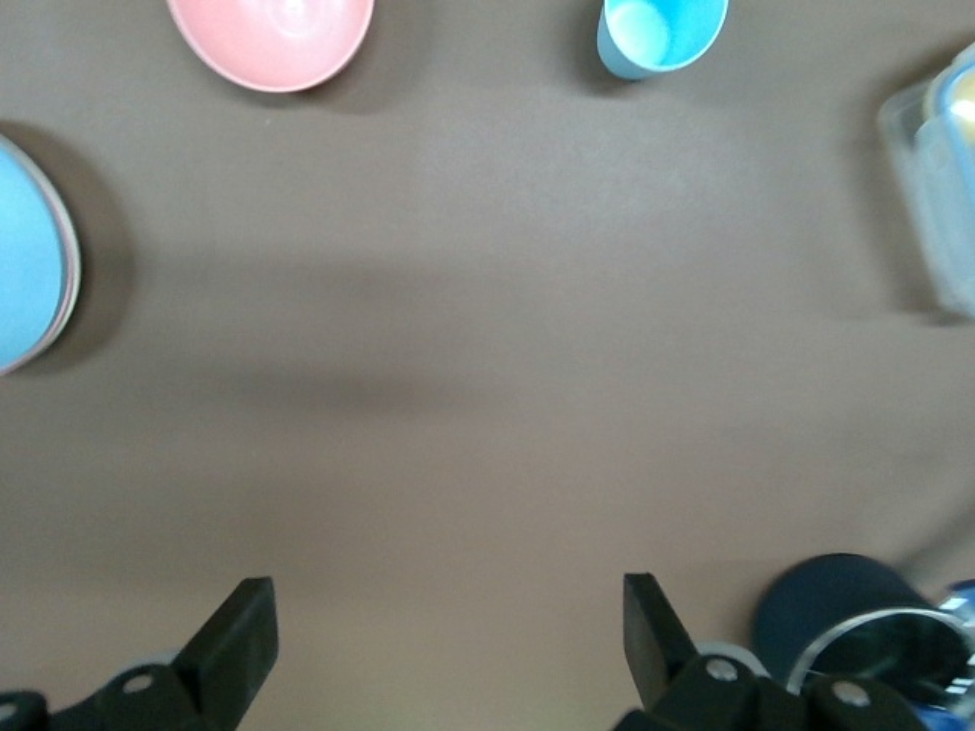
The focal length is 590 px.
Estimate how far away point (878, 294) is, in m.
0.490
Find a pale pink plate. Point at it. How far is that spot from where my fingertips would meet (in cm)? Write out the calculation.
Where the fingertips would meet: at (452, 582), depth ≈ 16.4 cm
Pale pink plate: at (265, 44), depth ≈ 42.5 cm
Ahead = object depth − fingertip depth = 42.5 − 16.4 = 26.1 cm
Right of the fingertips ≈ -15.3 cm
Down from the fingertips ≈ -29.5 cm
Distance = √(ahead² + right² + down²) = √(26.1² + (-15.3)² + (-29.5)²) = 42.3 cm
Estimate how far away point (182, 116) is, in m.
0.448
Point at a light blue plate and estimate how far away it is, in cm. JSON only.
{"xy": [38, 244], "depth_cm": 44.5}
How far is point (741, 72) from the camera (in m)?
0.446
